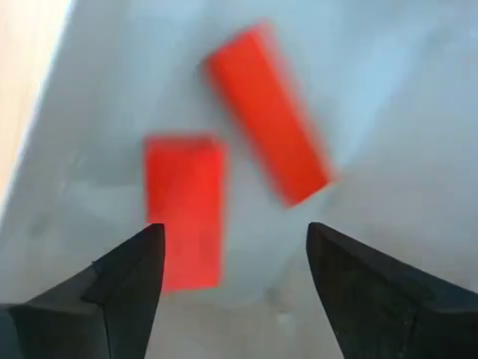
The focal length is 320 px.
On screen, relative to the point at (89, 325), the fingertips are higher.
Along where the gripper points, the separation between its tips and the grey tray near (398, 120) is 70 mm.
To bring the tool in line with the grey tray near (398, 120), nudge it right.
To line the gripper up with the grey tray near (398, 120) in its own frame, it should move 91 mm right and 29 mm up.
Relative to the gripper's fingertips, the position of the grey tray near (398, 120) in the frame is higher.
